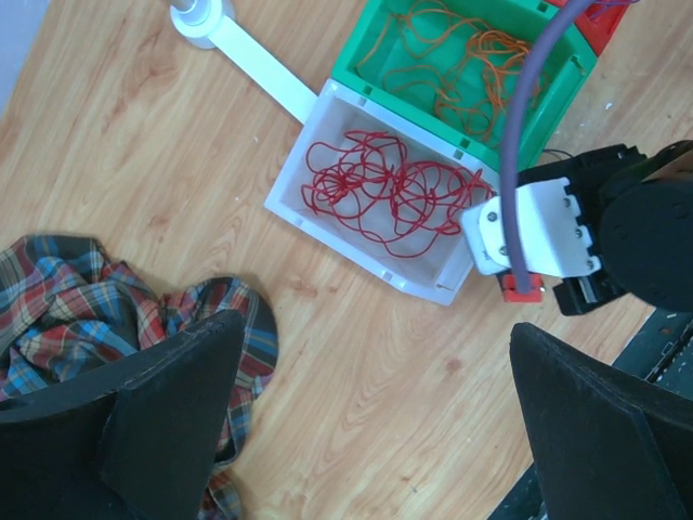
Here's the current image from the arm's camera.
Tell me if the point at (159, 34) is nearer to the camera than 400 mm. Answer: No.
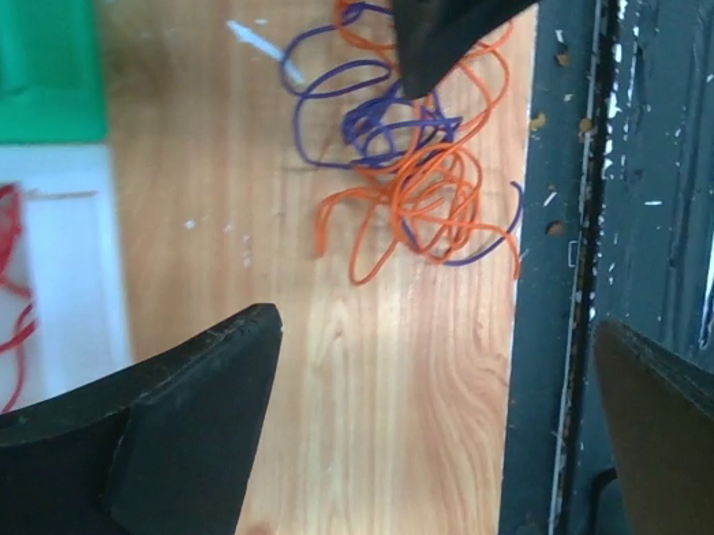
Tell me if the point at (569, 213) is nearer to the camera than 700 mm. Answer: Yes.
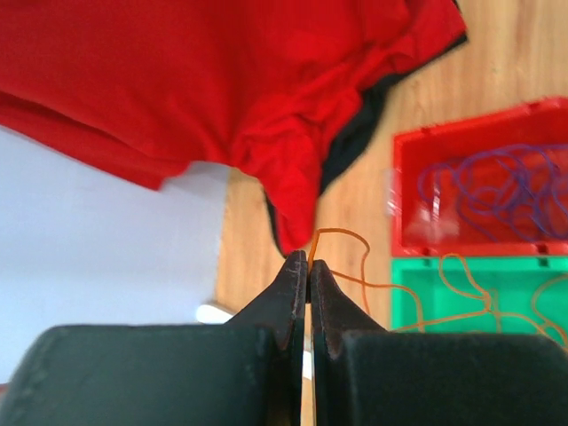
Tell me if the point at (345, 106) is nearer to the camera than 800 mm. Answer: Yes.
